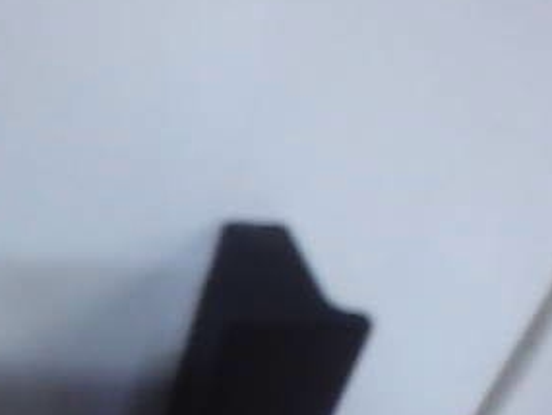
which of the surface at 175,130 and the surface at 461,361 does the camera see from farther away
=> That's the surface at 461,361.
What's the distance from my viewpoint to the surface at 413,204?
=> Its depth is about 79 millimetres.
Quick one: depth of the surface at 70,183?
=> I'd say 68 millimetres.
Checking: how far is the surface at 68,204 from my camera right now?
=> Estimated at 69 millimetres.
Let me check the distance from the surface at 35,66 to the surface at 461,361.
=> approx 54 millimetres
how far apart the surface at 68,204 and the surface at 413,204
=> Straight line: 30 millimetres.
